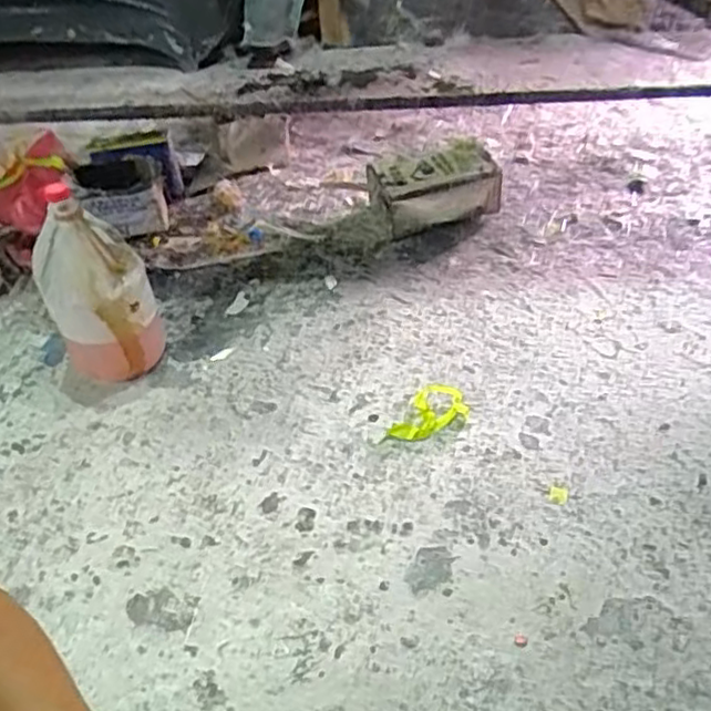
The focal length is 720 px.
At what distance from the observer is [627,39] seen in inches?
78.94

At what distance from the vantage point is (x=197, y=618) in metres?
0.880

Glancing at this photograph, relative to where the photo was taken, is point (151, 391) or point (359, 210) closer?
point (151, 391)

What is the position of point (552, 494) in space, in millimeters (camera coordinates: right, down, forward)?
(273, 194, 984)

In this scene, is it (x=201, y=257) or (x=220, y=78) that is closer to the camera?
(x=201, y=257)

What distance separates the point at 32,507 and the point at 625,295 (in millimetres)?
1035

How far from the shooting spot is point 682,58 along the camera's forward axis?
1.816 m

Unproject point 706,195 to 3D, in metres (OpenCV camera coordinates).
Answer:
(0.734, -0.334, 1.504)

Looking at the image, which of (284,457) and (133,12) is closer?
(284,457)

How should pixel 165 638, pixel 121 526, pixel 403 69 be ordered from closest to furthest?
pixel 165 638
pixel 121 526
pixel 403 69

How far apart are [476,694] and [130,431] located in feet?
2.089

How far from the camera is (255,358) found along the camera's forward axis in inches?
48.36

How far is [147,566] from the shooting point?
0.937m

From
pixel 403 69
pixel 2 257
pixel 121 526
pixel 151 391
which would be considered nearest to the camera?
pixel 121 526

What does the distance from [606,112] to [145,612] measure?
59.36 inches

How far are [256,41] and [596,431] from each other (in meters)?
1.554

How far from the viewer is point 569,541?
93.1cm

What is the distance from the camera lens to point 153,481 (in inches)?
40.84

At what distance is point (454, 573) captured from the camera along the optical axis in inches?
35.81

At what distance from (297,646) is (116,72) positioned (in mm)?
1733

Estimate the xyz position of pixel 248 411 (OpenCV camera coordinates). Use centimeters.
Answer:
(-16.8, 8.9, 113.6)

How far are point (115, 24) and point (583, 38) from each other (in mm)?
1295

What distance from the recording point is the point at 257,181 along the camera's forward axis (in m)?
1.624
